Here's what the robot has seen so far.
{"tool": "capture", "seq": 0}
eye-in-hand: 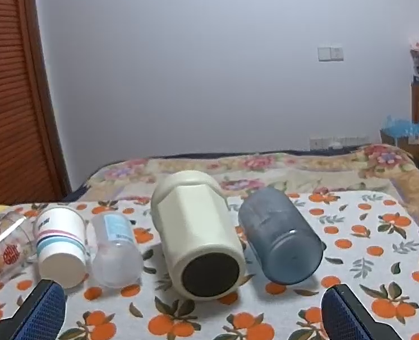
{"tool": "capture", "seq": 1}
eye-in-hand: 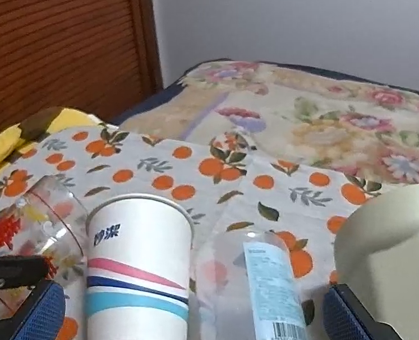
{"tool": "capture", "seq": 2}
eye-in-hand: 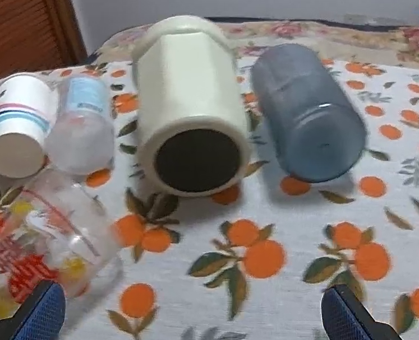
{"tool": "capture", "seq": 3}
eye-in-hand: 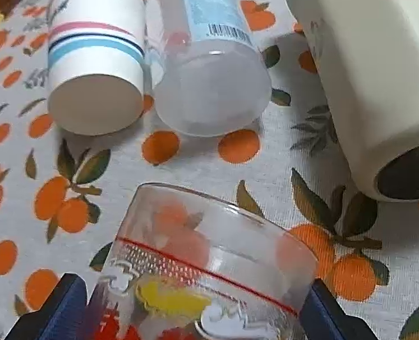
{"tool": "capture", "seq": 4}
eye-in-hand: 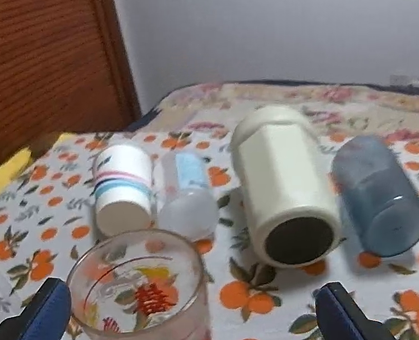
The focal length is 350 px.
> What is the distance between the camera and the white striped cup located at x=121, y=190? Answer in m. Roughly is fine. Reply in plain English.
Roughly 0.3 m from the viewpoint.
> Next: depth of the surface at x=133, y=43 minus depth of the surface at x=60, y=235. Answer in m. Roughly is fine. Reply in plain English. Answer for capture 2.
The surface at x=133, y=43 is farther by 1.1 m.
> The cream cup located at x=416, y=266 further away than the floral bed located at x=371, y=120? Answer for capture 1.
No.
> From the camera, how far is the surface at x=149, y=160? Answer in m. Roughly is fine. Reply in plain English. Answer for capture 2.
About 0.2 m.
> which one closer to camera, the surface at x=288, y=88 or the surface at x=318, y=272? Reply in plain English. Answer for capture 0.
That would be the surface at x=318, y=272.
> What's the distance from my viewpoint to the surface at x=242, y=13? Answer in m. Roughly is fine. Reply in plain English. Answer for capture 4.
Its depth is about 2.0 m.
